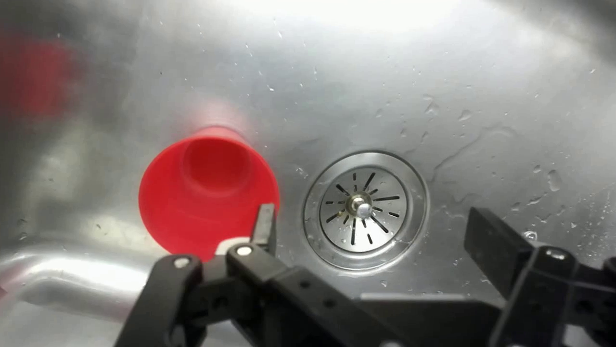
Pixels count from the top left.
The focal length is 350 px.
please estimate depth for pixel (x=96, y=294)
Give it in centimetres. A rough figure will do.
That's 26 cm.
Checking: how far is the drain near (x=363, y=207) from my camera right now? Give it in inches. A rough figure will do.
Its depth is about 12 in.
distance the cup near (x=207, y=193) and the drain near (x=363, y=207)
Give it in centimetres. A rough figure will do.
That's roughly 13 cm.
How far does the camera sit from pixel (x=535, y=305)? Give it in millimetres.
Close to 85 mm.
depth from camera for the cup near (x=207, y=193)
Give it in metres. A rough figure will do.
Its depth is about 0.28 m.
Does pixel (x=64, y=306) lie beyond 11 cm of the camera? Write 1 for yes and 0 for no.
1
